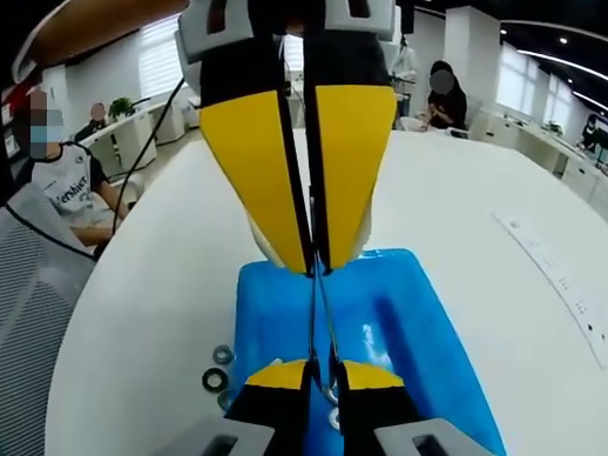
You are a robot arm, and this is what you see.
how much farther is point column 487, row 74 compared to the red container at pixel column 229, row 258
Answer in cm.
Not visible.
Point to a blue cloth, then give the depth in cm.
Blue cloth not visible.
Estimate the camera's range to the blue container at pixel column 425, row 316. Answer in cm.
14 centimeters.
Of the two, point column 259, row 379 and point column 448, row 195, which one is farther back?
Point column 448, row 195.
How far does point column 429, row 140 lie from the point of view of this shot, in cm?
60 centimeters.
